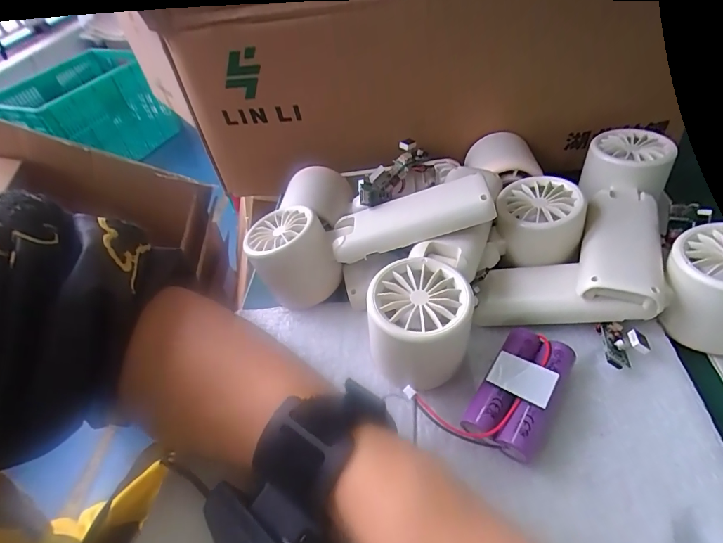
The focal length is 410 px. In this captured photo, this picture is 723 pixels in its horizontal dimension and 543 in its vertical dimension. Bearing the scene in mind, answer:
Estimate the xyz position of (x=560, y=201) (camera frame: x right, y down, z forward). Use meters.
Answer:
(0.130, -0.046, 0.266)

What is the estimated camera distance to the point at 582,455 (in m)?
0.20

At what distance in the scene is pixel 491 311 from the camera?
10.01 inches

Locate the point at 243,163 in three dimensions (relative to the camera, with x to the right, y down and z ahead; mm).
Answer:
(-115, -105, 397)

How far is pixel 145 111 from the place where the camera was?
207.9 centimetres

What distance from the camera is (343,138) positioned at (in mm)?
376

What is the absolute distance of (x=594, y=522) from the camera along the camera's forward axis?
0.18m

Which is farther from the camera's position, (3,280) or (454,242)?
(454,242)

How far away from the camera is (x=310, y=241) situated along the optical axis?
267mm

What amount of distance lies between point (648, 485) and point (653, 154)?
0.22 m

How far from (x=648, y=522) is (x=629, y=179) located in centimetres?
21.8

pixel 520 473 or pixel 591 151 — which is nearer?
pixel 520 473

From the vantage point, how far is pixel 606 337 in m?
0.24

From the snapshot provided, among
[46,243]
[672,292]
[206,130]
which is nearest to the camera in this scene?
[46,243]

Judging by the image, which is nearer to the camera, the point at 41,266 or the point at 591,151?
the point at 41,266

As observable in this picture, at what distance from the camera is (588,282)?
0.23 metres

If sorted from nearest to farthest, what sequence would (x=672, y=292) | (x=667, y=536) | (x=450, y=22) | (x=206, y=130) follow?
(x=667, y=536), (x=672, y=292), (x=450, y=22), (x=206, y=130)

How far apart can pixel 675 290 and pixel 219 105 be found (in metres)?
0.34

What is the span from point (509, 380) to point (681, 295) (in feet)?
0.37

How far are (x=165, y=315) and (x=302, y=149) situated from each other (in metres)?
0.24

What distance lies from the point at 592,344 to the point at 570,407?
0.04m

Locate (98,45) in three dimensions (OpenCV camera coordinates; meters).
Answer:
(-1.385, -1.191, 2.146)

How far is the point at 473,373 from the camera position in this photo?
23.7 cm
